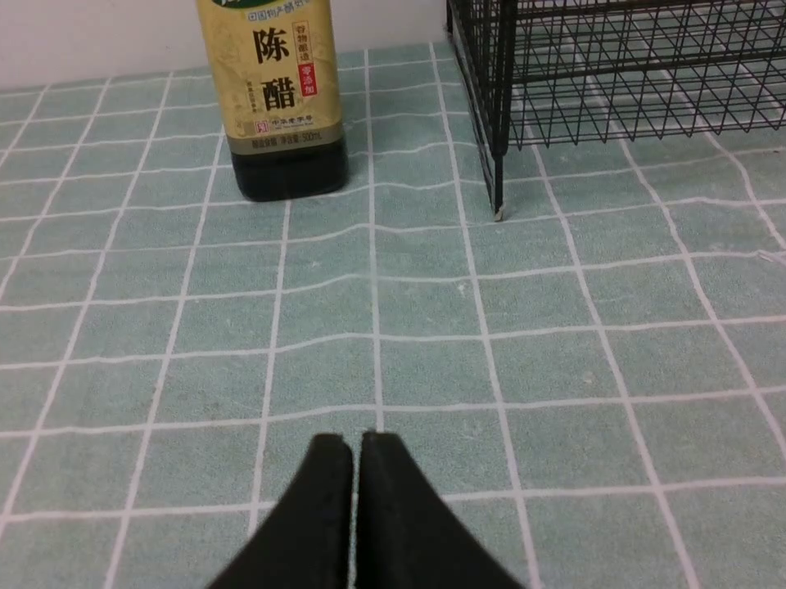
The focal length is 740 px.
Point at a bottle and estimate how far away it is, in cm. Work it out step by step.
Position in the image: (268, 35)
Edges: (220, 102), (338, 88)
Size in pixels = √((338 − 220)² + (102 − 88)²) = 119 px
Physical size ≈ 5.8 cm
Depth = focal length × physical size ÷ size in pixels = 740 × 5.8 ÷ 119 = 36.1 cm
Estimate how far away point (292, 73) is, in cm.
35.4
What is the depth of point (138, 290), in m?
0.358
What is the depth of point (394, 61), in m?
0.538
